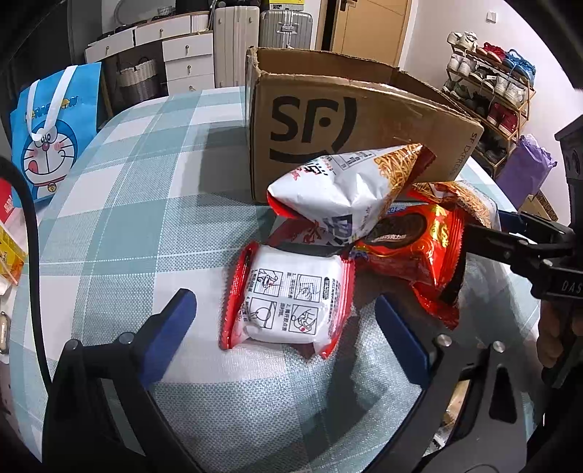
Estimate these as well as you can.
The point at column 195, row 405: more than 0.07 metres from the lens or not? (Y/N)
Y

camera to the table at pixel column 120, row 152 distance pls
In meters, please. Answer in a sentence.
I'd say 0.272 metres.

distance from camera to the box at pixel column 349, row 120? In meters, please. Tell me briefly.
Close to 0.148 metres.

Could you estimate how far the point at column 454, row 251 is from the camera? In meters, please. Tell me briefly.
Close to 0.115 metres.

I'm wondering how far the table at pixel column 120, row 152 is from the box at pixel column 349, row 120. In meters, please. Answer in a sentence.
I'd say 0.337 metres.

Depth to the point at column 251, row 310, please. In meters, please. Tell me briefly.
Roughly 0.124 metres.

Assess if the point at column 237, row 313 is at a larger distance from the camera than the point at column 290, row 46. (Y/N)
N

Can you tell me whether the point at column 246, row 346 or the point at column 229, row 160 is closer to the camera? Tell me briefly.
The point at column 246, row 346, it seems.

